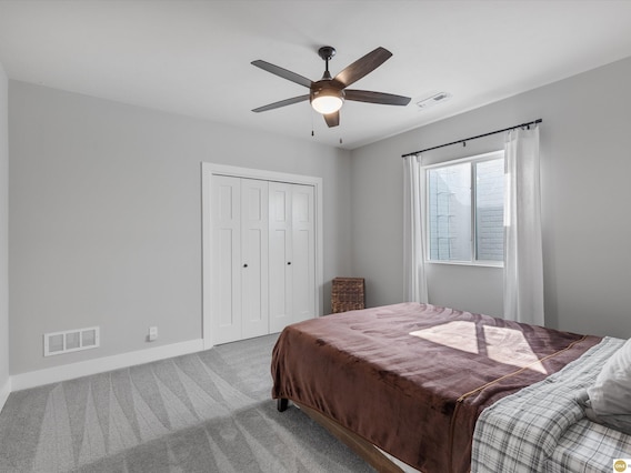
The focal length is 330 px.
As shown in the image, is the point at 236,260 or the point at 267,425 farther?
the point at 236,260

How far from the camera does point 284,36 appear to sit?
2215mm

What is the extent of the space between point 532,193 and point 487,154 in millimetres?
657

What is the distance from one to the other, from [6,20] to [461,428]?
11.0 ft

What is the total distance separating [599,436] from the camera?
1129 millimetres

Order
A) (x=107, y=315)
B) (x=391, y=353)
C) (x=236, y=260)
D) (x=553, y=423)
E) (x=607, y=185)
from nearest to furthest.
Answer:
(x=553, y=423)
(x=391, y=353)
(x=607, y=185)
(x=107, y=315)
(x=236, y=260)

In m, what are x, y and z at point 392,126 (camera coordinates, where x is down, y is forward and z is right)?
(-1.36, 4.06, 0.95)

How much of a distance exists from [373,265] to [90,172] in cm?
354

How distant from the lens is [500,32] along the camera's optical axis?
7.33 ft

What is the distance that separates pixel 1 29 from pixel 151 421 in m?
2.78

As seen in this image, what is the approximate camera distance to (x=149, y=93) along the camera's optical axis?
3.08m

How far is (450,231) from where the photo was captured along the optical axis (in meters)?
3.88

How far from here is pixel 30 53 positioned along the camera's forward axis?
7.87ft

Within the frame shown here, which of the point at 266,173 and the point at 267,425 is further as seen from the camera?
the point at 266,173

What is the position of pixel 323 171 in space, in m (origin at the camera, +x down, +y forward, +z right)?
(-0.95, 4.81, 0.12)

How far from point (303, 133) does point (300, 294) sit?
7.19 ft

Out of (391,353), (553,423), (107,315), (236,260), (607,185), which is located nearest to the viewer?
(553,423)

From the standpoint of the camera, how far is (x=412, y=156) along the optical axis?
410 cm

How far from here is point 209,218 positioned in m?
3.78

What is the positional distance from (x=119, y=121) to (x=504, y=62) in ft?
11.5

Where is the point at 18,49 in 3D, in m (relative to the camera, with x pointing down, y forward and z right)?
(-1.35, 2.34, -2.14)

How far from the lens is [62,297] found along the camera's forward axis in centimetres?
295

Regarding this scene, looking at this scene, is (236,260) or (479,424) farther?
(236,260)
